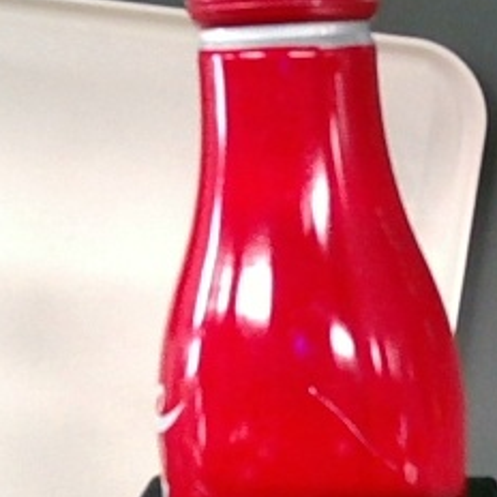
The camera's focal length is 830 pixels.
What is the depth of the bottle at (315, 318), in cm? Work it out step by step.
Physical size: about 3.9 cm
Edge pixels: (169, 320), (445, 318)
Size in the image = sqrt((445 - 169)^2 + (320 - 318)^2) = 276 px
Distance = focal length * physical size / size in the image = 830 * 3.9 / 276 = 11.7 cm
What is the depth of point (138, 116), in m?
0.38
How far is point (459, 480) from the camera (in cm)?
12.2
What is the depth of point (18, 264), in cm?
38.3
